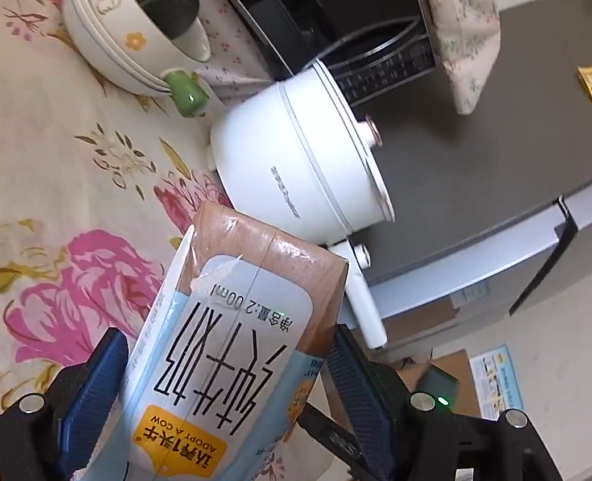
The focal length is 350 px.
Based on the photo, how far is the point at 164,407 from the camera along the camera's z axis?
3.56 inches

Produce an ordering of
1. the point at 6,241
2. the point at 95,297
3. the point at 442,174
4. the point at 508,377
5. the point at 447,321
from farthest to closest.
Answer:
the point at 508,377 > the point at 447,321 > the point at 442,174 > the point at 95,297 > the point at 6,241

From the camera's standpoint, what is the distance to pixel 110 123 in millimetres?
258

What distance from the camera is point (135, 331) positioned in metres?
0.21

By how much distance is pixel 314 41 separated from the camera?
0.47m

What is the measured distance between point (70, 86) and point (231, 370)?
26.4cm

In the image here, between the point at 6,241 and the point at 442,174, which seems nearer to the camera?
the point at 6,241

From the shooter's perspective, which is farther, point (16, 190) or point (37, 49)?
point (37, 49)

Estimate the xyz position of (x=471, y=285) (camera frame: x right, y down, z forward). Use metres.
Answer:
(0.319, 0.077, 0.572)

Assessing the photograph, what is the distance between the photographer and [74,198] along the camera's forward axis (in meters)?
0.20

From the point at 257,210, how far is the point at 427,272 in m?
0.36

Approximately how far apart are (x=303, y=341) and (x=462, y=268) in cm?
57.0

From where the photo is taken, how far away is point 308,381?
3.97 inches

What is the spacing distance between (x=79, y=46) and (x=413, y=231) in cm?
60.6

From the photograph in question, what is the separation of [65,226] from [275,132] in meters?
0.26

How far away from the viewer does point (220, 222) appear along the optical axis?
0.11m

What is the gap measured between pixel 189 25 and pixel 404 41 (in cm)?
36.0

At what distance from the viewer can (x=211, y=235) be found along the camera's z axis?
106mm

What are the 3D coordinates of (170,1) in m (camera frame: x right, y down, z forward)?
(-0.099, -0.214, 0.244)

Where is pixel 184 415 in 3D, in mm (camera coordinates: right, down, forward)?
(-31, 52, 90)

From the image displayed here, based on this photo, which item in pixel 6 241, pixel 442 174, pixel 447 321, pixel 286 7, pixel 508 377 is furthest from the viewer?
pixel 508 377

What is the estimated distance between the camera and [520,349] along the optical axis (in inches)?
45.86

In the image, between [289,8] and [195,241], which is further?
[289,8]
